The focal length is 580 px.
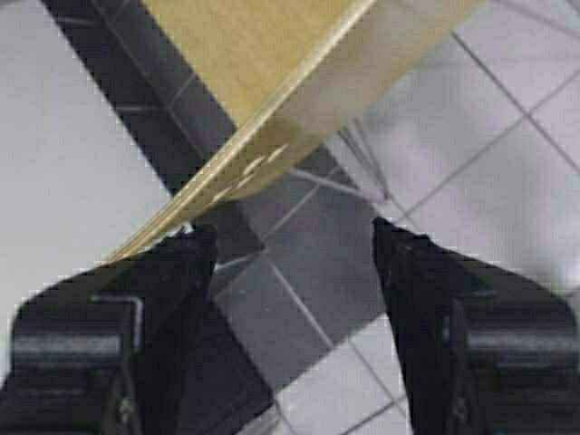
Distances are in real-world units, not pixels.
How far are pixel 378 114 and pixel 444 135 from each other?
0.135 m

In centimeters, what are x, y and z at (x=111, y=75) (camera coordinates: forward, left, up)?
(128.1, 44.4, 27.8)

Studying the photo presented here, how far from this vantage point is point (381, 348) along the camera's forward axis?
1.201 m

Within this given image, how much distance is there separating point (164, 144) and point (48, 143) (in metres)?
0.273

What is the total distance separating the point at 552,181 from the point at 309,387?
2.311 feet

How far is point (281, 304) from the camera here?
1.303 m

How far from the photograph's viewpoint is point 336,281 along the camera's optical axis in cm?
122.4

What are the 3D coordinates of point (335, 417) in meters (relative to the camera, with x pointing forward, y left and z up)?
(1.300, -0.047, -0.476)

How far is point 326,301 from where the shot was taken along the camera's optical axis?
1.244m

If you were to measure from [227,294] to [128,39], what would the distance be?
640mm

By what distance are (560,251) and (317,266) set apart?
48.0 centimetres

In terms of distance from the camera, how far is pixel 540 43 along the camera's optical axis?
95.7 cm

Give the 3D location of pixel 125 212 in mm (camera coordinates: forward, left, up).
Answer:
(1058, 340, -17)

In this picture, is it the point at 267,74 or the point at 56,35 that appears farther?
the point at 56,35

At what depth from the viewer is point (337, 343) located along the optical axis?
1.253 m

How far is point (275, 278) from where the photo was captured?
1295 mm

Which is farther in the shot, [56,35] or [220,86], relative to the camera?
[56,35]

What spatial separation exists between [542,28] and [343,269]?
22.98 inches

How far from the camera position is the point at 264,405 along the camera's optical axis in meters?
1.306

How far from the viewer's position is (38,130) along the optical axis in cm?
103.4

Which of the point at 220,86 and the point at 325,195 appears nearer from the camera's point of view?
the point at 220,86
